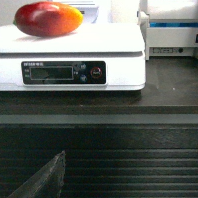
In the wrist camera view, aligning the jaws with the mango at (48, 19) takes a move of 14.4 centimetres left and 4.0 centimetres up.
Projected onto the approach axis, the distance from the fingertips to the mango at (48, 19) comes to 29.2 centimetres.
